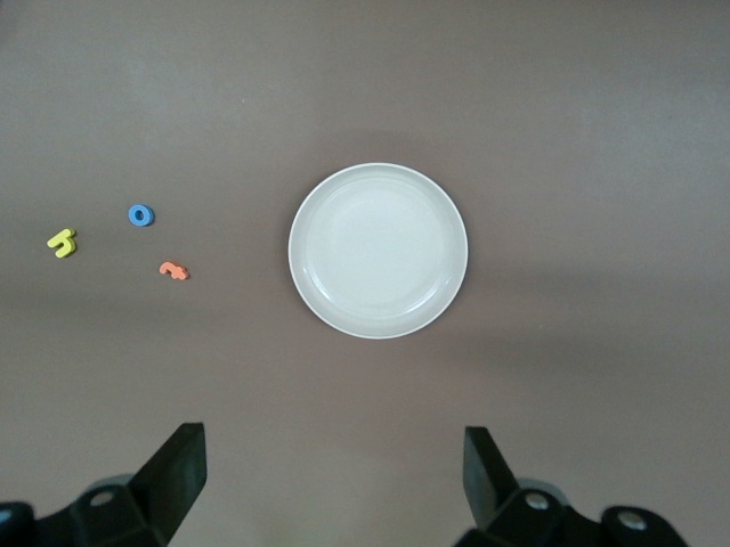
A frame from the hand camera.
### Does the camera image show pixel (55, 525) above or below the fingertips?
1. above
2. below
2. below

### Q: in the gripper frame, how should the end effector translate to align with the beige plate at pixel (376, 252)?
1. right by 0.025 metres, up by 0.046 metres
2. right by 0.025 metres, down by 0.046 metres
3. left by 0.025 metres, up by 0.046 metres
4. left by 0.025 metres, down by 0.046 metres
1. right by 0.025 metres, up by 0.046 metres

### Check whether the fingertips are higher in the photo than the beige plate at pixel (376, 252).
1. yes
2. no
2. no

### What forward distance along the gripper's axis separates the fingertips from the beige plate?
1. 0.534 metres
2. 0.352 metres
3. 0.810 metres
2. 0.352 metres

